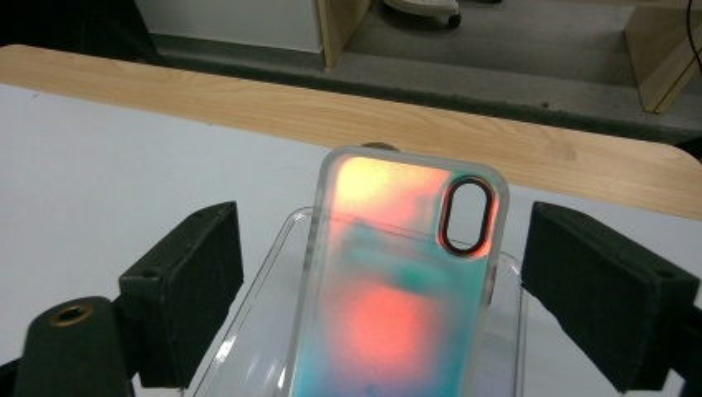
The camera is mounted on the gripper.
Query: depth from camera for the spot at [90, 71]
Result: 426mm
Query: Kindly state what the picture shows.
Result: The picture shows a shimmering, multicoloured phone case positioned between two dark gripper jaws above a white table.
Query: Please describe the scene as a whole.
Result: An iridescent phone case rests on a clear plastic object on a white tabletop with a light wood edge. Two dark gripper fingers extend into view from the left and right. Beyond the table, a grey floor and parts of wooden furniture are visible.
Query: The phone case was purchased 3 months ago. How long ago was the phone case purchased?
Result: 3 months ago
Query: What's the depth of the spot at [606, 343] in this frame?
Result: 74mm
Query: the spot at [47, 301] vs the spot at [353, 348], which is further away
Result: The spot at [47, 301]
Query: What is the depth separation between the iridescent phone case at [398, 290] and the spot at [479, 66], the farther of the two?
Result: 1268mm
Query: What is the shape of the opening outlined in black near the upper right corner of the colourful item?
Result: An elongated oval
